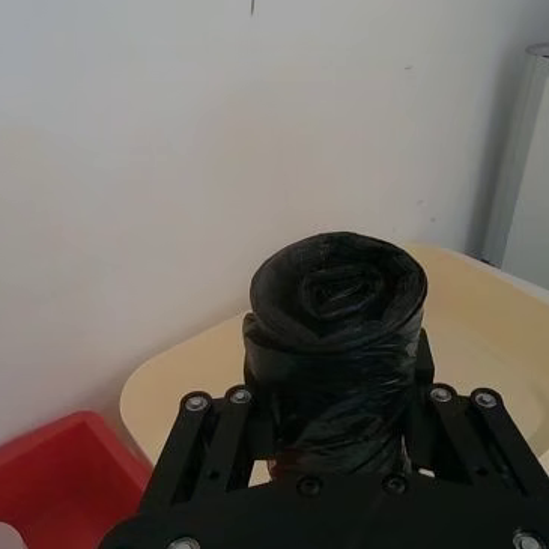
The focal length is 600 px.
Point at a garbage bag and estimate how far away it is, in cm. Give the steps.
Location: (331, 330)
Edges: (247, 354), (415, 354)
Size in pixels = 415 - 247 = 168 px
Physical size ≈ 4.3 cm
Depth = focal length * physical size / size in pixels = 600 * 4.3 / 168 = 15.4 cm
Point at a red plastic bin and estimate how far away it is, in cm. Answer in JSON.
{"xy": [65, 480], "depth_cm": 42.4}
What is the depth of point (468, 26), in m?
0.624
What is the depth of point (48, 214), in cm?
35.7
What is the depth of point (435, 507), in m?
0.109
